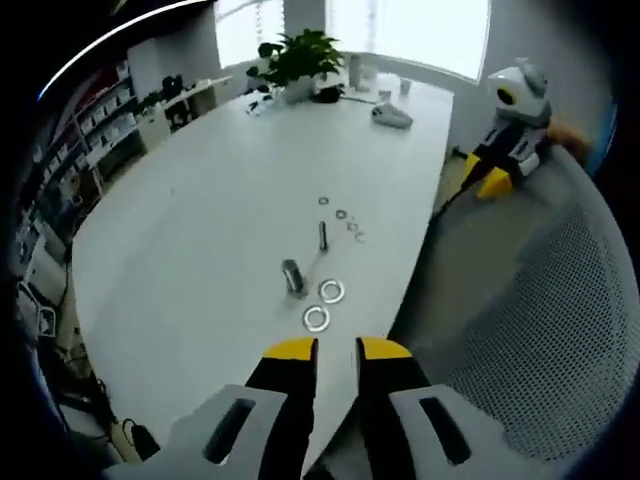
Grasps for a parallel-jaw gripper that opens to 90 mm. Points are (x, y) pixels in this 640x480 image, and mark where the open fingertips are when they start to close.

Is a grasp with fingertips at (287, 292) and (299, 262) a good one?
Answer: Yes

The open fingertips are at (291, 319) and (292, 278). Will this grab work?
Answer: No

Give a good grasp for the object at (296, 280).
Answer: [[279, 283], [308, 272]]

